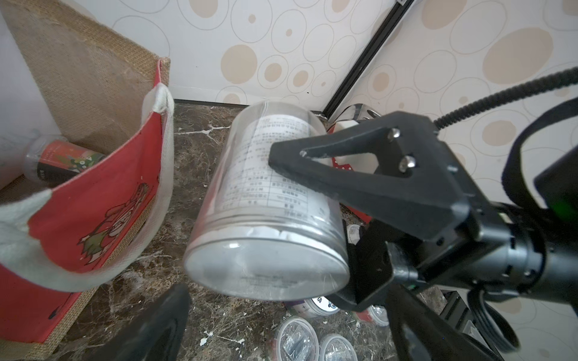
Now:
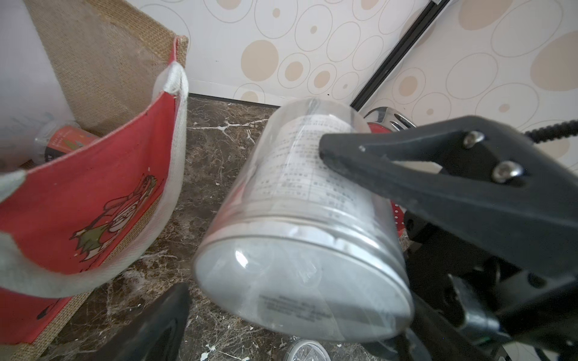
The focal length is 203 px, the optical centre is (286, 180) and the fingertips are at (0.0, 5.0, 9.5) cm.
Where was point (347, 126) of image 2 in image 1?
[308, 126]
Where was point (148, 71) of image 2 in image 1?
[134, 88]
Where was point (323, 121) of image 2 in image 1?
[284, 122]
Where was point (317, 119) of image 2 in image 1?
[276, 120]
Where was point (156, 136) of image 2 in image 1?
[147, 149]
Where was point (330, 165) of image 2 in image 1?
[276, 170]
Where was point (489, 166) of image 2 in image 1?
[398, 159]
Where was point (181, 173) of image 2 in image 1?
[171, 179]
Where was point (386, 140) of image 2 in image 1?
[324, 142]
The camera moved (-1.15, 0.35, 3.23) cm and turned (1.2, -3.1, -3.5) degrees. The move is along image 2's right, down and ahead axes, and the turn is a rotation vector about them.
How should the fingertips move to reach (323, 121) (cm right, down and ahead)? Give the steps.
In image 1: (284, 122)
Lens distortion: small
Corrected for the turn = (284, 122) rotated by (-1.2, 3.1, 3.5) degrees = (298, 127)
Disparity in x = 298 - 323 = -25 px
Pixels from centre = 298 - 286 = 12 px
Depth = (focal length * move right - pixels from centre * move ahead) / disparity = (203 * (-1.15) - 12 * 3.23) / (-25) = (-233.45 - 38.76) / (-25) = -272.21 / (-25) = 10.9 cm
Right of the camera: about 2.0 cm
Down from the camera: about -3.0 cm
From the fingertips = (right, down, depth) - fingertips = (2.0, -3.0, 10.9) - (0.0, 5.0, 9.5) = (2.0, -8.0, 1.4) cm
Between the fingers? no
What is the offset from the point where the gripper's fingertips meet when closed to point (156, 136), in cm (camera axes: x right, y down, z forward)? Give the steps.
In image 1: (147, 149)
Lens distortion: small, but non-square pixels can throw off triangulation
Depth by eye: about 17.9 cm
Right of the camera: about -11.6 cm
Down from the camera: about -3.7 cm
From the fingertips = (right, down, depth) - fingertips = (-11.6, -3.7, 17.9) - (0.0, 5.0, 9.5) = (-11.6, -8.7, 8.4) cm
Between the fingers? no
